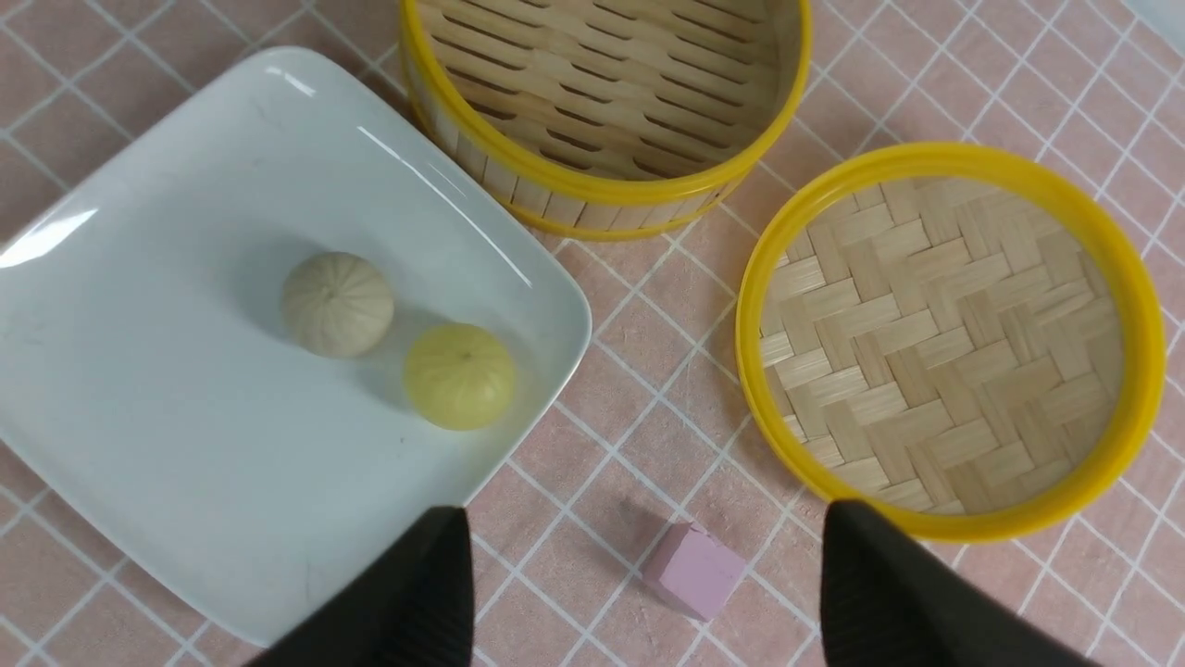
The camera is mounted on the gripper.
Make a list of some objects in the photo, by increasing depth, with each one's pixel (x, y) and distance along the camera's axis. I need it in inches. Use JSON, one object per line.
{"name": "beige round object", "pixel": [335, 304], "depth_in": 15.7}
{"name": "yellow round object", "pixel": [458, 377], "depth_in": 15.8}
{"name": "white plastic tray", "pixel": [150, 373], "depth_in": 16.2}
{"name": "pink block", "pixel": [695, 573], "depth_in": 16.4}
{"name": "bamboo steamer basket", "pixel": [591, 119], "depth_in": 18.5}
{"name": "woven bamboo lid", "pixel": [653, 90], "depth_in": 18.9}
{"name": "bamboo steamer basket", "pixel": [959, 343], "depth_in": 19.2}
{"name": "yellow round object", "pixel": [779, 255], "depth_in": 19.5}

